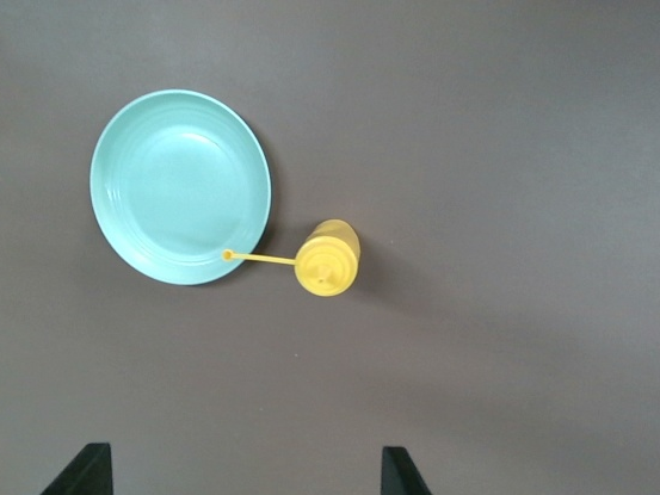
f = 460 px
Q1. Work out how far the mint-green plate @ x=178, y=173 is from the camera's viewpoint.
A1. 49.7 cm

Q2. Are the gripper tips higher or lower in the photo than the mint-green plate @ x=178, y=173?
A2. Lower

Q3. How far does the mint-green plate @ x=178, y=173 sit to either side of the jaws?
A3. Left by 9.7 cm

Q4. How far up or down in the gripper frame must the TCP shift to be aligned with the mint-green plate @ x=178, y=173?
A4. Up by 14.4 cm

